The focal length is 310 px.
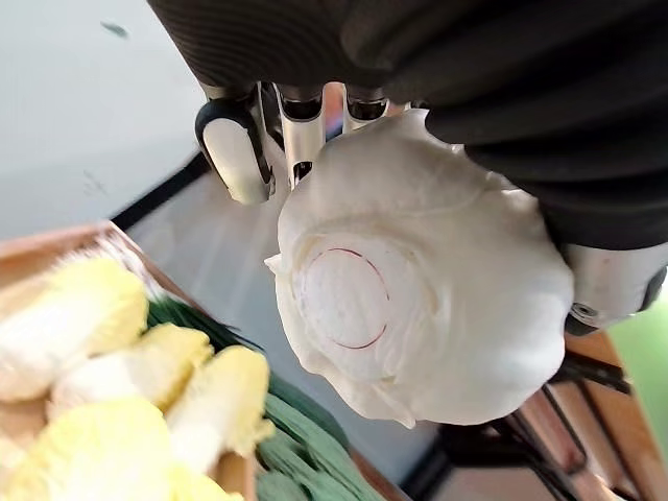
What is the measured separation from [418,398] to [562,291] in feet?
0.147

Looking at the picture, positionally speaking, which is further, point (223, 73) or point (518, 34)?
point (223, 73)

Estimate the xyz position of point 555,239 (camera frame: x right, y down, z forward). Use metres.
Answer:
(0.052, -0.005, 0.077)

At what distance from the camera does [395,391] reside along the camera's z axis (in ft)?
0.290

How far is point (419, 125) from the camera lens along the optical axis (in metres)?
0.081

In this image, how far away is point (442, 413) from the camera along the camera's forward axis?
0.278 ft

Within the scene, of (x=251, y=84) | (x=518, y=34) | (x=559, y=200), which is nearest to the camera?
(x=518, y=34)

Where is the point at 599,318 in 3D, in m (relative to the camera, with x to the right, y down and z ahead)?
(0.069, 0.016, 0.085)

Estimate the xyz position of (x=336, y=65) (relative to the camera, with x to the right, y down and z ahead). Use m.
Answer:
(-0.001, -0.042, 0.068)

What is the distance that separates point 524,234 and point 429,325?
0.031 m

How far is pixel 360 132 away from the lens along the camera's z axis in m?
0.088

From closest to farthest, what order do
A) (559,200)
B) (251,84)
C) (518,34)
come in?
(518,34) → (559,200) → (251,84)

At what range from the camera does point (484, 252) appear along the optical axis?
76 mm

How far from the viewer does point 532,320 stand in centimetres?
7.4

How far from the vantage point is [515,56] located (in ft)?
0.142

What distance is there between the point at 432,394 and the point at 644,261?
5.8 cm

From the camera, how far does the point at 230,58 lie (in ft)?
0.227

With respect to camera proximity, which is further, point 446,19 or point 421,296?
point 421,296

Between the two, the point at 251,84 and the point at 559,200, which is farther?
the point at 251,84

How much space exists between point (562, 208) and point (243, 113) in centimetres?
9.0

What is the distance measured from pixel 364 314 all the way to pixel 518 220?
45mm

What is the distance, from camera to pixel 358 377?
0.092 metres

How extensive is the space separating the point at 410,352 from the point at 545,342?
3.2cm
